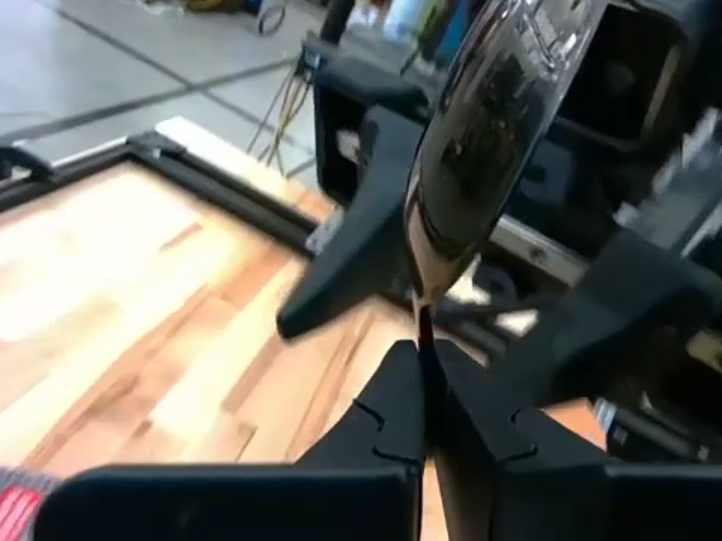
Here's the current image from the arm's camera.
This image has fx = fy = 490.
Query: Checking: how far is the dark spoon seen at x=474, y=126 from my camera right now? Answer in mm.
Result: About 88 mm from the camera.
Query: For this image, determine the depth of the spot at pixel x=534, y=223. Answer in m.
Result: Somewhere near 0.159 m.
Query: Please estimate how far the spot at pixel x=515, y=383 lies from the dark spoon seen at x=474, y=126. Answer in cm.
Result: approx 5.9 cm
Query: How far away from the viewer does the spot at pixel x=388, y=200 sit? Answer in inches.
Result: Roughly 6.0 in from the viewpoint.
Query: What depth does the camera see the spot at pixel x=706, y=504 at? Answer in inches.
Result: Estimated at 1.3 in.
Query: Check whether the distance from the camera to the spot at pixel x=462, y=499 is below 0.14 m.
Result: Yes.
